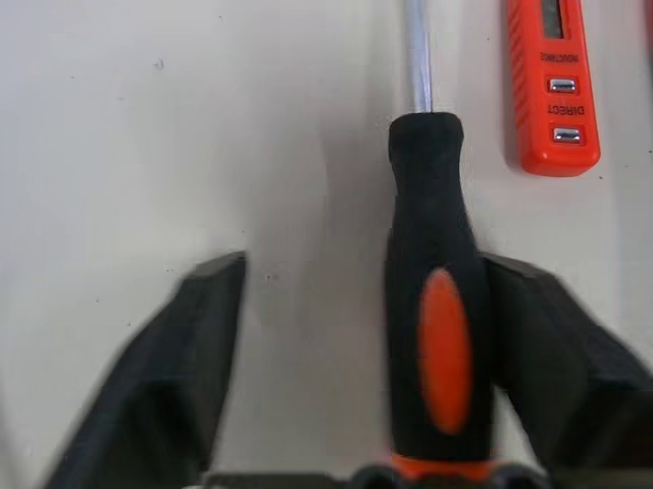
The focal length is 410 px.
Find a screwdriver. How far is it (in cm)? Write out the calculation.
Position in the image: (439, 315)
Opposite edges: (387, 242), (474, 238)
Size in pixels = √((474 − 387)² + (242 − 238)²) = 87 px
True size ≈ 1.9 cm
Depth = focal length × true size ÷ size in pixels = 410 × 1.9 ÷ 87 = 9.0 cm
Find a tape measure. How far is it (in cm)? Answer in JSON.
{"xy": [552, 78], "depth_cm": 10.1}
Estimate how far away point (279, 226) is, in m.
0.11
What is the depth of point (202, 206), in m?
0.11
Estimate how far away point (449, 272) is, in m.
0.08
